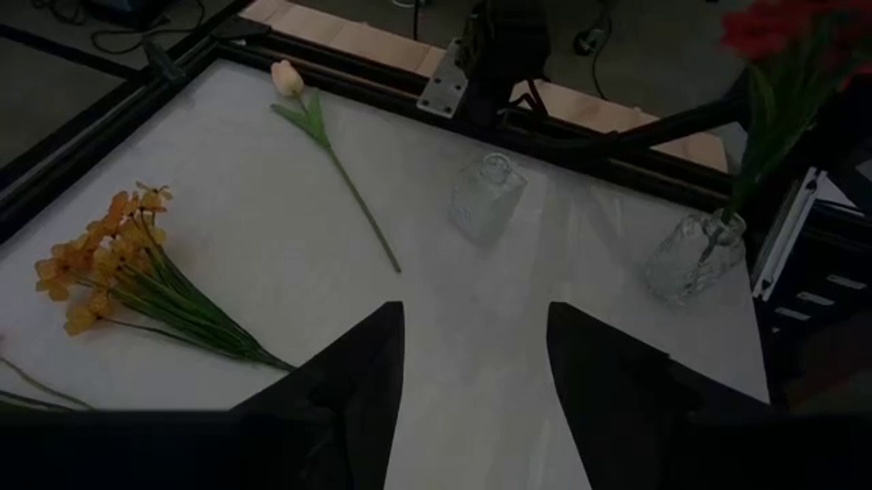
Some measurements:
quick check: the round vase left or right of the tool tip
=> Right, I think.
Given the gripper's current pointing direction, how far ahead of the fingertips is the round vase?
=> 30.6 centimetres.
